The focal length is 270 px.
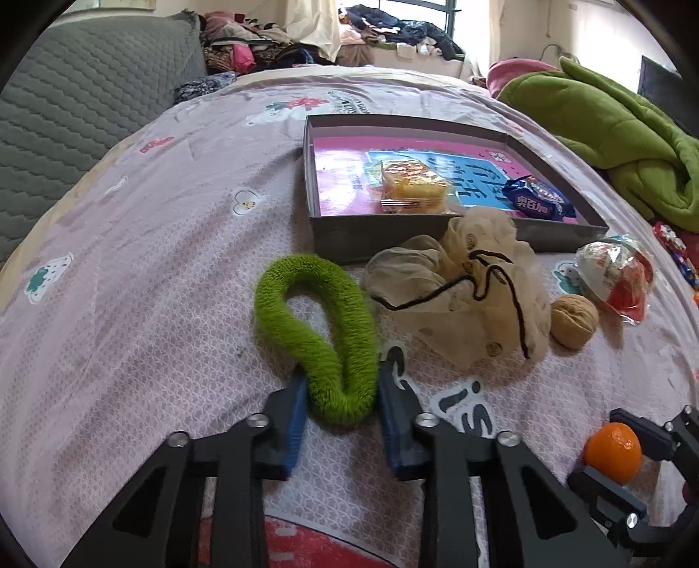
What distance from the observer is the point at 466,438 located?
7.0 centimetres

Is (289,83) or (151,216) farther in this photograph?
(289,83)

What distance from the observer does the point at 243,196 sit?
0.199 metres

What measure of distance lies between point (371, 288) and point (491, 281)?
0.059 metres

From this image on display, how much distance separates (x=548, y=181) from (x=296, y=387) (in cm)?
36.6

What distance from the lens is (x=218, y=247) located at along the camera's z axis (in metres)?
0.161

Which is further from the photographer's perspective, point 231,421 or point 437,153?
point 437,153

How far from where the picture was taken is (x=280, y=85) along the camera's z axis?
534 millimetres

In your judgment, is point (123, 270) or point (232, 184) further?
point (232, 184)

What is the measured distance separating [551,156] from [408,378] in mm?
517

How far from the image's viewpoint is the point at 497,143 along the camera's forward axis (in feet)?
1.002

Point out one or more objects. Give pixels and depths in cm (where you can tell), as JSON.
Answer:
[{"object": "yellow snack pack", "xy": [411, 188], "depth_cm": 15.7}, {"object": "hair tie", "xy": [319, 332]}, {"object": "box", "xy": [332, 236], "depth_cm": 15.3}, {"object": "blue candy wrapper", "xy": [535, 199], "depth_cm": 19.0}, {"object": "beige pouch", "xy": [463, 302], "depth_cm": 10.3}, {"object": "bed sheet", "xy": [131, 262], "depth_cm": 15.2}]

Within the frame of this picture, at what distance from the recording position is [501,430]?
99mm

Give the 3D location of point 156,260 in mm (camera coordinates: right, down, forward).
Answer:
(-130, -27, 152)

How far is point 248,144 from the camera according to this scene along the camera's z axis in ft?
0.902

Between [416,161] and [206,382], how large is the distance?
8.28 inches

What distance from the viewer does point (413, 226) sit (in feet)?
0.493

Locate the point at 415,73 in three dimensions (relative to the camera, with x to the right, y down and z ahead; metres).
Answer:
(0.359, -1.164, 0.986)
